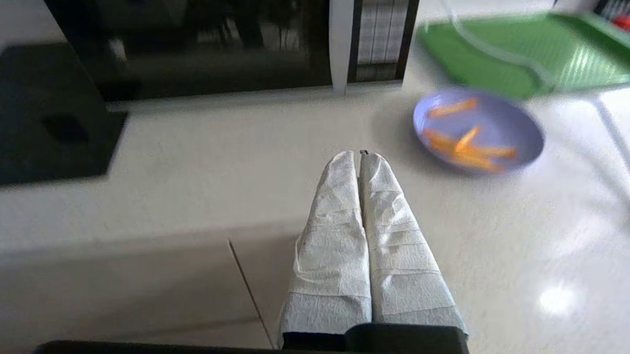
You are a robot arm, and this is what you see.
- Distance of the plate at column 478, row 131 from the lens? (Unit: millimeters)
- around 529 millimeters
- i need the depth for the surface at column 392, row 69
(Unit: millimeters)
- around 544 millimeters
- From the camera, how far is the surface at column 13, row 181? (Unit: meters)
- around 0.467 meters
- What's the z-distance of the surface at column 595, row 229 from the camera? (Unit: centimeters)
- around 40.4 centimeters
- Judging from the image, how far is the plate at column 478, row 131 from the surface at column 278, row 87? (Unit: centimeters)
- around 33.3 centimeters
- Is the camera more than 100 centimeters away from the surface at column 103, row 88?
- no
